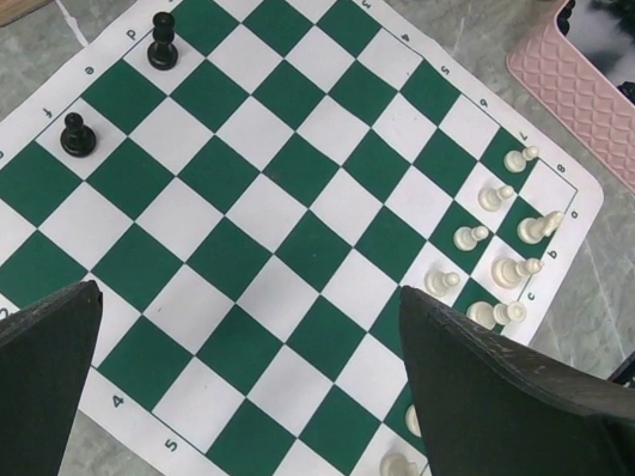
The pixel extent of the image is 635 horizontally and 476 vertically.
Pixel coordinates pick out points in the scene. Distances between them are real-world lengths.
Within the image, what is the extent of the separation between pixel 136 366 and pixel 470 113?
28.2 cm

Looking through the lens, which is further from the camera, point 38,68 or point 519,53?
point 519,53

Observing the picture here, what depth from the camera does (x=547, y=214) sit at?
353mm

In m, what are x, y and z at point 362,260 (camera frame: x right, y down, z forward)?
(0.027, 0.014, 0.326)

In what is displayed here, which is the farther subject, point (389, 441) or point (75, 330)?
point (389, 441)

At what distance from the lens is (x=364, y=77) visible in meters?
0.358

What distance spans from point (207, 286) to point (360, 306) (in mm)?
94

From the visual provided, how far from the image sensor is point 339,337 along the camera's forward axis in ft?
1.015

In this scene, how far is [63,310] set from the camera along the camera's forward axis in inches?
4.62

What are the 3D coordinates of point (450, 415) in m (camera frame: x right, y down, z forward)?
(0.027, 0.037, 0.109)

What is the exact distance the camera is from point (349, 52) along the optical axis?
359 millimetres

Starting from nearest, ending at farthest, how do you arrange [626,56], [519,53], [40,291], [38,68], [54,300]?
[54,300] < [40,291] < [38,68] < [519,53] < [626,56]

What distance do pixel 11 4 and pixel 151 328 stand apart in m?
0.205

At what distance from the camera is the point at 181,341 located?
0.280 meters

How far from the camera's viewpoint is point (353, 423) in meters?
0.301

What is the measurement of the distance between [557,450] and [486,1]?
413 millimetres

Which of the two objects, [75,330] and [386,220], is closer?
[75,330]

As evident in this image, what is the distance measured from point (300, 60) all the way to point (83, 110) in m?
0.144

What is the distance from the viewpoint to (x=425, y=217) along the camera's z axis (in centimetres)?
34.7

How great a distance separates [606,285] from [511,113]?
0.459 ft

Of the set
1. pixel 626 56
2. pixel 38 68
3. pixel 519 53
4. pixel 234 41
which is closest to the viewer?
pixel 38 68

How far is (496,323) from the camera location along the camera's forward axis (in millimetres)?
343

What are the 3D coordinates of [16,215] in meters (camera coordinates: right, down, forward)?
(-0.165, -0.012, 0.267)
